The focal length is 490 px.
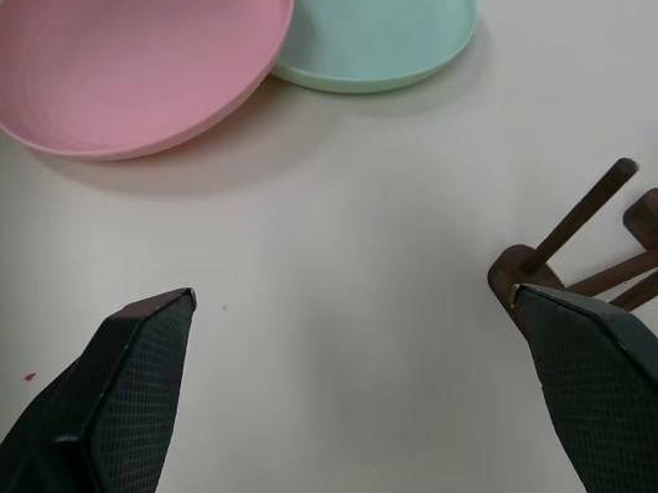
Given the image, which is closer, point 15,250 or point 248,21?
point 15,250

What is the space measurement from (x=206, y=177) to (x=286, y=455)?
148mm

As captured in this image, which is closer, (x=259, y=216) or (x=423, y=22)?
(x=259, y=216)

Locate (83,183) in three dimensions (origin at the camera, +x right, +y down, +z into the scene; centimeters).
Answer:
(-13.0, -3.3, 25.5)

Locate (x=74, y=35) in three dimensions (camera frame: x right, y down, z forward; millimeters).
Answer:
(-157, -131, 298)

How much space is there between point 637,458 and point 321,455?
0.501 ft

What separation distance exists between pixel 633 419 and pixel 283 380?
16.3cm

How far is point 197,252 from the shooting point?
0.243 m

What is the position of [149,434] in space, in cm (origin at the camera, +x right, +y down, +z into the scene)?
(-2.8, 2.9, 7.4)

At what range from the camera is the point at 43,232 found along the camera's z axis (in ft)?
0.783

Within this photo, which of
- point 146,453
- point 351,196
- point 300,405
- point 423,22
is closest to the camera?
point 146,453

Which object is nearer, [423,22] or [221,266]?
[221,266]

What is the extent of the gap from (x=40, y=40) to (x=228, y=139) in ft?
0.444

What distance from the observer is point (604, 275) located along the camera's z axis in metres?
0.257

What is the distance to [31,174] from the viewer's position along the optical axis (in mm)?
252

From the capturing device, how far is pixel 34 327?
0.215m

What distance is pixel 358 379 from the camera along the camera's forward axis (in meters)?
0.221

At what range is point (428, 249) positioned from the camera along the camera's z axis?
25.9 cm

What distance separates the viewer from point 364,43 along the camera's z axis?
0.329 meters

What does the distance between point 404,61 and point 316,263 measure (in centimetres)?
16.0

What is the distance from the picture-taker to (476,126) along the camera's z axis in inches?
12.07

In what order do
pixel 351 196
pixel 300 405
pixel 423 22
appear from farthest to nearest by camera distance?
pixel 423 22, pixel 351 196, pixel 300 405

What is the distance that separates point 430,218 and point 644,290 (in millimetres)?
110
